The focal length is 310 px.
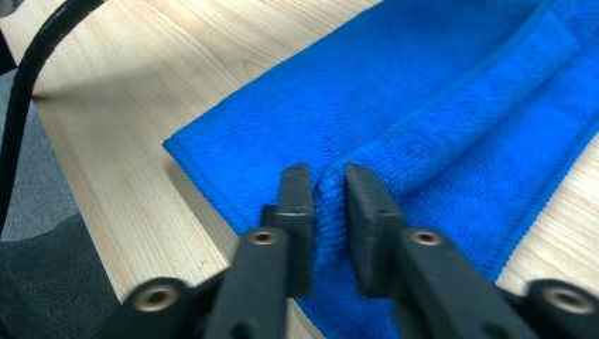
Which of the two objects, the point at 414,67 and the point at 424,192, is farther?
the point at 414,67

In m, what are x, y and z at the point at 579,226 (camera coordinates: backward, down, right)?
(-0.126, 0.024, 0.116)

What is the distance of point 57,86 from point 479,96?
269 millimetres

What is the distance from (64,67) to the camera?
0.23 metres

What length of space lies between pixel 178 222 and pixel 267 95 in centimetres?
8.0

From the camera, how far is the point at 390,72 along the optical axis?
18.4 cm

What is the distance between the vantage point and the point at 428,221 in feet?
0.39

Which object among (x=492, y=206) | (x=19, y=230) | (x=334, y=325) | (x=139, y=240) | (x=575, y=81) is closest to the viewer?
(x=334, y=325)

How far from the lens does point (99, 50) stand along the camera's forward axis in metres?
0.24

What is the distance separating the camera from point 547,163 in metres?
0.14

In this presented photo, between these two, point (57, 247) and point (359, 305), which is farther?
point (57, 247)

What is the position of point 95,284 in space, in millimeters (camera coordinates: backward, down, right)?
(-182, 69, -122)

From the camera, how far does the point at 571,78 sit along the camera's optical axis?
169mm

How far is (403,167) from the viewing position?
11.0cm

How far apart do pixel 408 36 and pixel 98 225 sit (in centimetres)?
21.2

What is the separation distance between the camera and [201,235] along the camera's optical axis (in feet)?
0.47

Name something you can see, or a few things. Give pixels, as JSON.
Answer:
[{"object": "towel", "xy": [328, 205]}]

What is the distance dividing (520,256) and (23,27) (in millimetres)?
397
